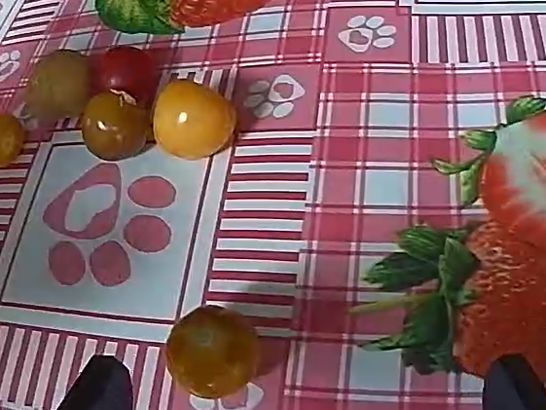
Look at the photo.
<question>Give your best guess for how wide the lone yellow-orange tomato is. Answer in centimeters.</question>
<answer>2.2cm</answer>
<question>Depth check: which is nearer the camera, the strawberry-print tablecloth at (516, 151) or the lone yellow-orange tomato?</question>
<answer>The lone yellow-orange tomato</answer>
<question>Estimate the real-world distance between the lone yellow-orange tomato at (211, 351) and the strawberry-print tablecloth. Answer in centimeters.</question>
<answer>10.3cm</answer>
